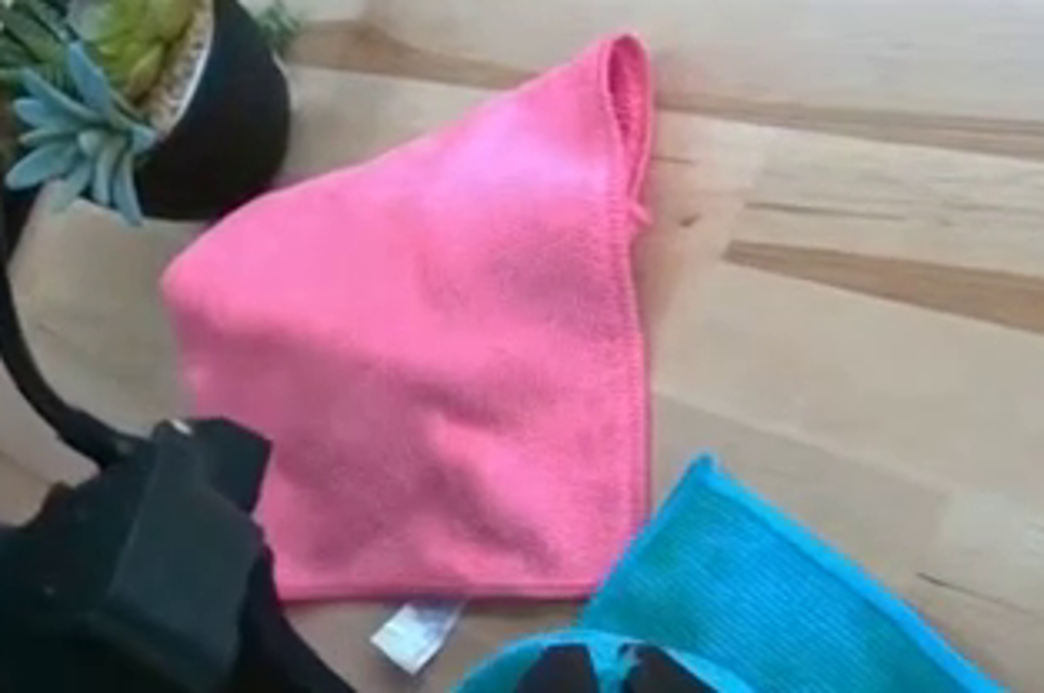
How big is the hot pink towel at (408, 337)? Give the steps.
Physical span ≈ 15.7 cm
Edges: (408, 144), (408, 594)
Span in the image = 594 − 144 = 450 px
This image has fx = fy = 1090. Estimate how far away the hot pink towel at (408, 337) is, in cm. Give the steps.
Distance = focal length × physical span / span in the image = 1090 × 15.7 / 450 = 38.0 cm
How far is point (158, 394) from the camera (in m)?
0.47
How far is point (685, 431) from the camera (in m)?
0.32
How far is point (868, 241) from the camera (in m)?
0.30
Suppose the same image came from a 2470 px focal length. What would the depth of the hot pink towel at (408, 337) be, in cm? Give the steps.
Distance = focal length × physical span / span in the image = 2470 × 15.7 / 450 = 86.2 cm
